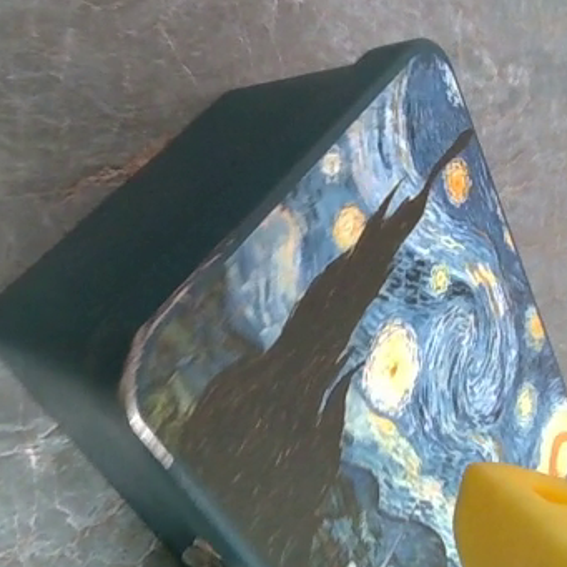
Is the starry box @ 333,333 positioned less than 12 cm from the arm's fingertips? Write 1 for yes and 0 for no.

1

